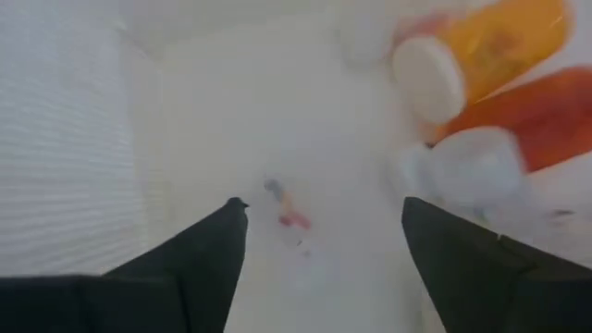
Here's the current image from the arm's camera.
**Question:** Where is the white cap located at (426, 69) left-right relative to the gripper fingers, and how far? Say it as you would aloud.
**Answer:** right by fifty-seven millimetres

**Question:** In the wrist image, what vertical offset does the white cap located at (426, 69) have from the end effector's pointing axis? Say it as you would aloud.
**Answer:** up by forty-nine millimetres

